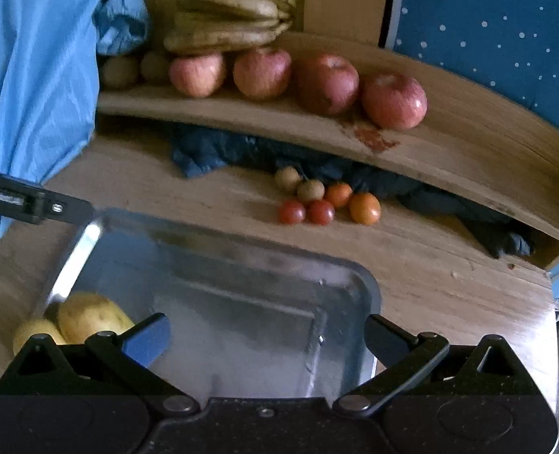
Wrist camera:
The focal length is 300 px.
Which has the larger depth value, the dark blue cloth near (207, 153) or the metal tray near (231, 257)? The dark blue cloth
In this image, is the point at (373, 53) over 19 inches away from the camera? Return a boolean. False
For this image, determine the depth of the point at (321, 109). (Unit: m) 0.290 meters
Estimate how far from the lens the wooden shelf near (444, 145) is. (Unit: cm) 28.9 centimeters
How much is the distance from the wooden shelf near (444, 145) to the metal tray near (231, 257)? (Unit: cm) 25.7 centimeters
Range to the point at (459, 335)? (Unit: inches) 9.1 inches
